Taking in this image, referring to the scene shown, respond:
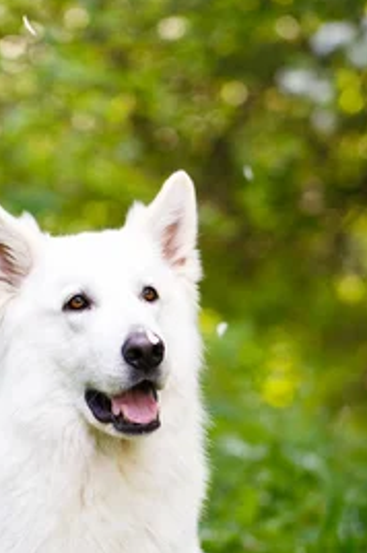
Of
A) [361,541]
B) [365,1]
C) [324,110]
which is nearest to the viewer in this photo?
[361,541]

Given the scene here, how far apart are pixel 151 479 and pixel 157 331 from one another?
363 millimetres

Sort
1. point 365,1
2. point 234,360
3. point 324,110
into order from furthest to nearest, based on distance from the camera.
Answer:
point 324,110
point 234,360
point 365,1

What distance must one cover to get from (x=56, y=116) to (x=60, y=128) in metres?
0.27

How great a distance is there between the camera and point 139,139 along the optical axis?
10938 mm

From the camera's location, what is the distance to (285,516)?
5337 millimetres

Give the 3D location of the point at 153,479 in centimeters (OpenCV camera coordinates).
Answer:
(-7, 49, 279)

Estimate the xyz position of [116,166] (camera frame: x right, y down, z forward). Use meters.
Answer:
(-0.50, -0.81, 8.71)

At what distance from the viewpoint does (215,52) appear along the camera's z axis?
26.9ft

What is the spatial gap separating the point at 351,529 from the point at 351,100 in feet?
20.7

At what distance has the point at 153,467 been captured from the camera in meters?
2.80

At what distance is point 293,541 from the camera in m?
5.03

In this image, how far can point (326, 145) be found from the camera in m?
11.0

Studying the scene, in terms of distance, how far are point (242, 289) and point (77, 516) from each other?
840 cm

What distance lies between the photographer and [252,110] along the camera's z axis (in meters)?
10.6

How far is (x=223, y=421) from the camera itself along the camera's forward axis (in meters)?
7.16

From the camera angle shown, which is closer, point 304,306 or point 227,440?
point 227,440

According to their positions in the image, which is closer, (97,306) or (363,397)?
(97,306)

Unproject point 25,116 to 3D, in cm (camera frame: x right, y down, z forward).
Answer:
(-96, -97, 715)

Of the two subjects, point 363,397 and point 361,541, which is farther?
point 363,397

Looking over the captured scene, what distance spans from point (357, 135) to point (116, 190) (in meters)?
3.11

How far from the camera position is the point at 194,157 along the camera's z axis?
11.0 meters

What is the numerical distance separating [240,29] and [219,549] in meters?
3.43
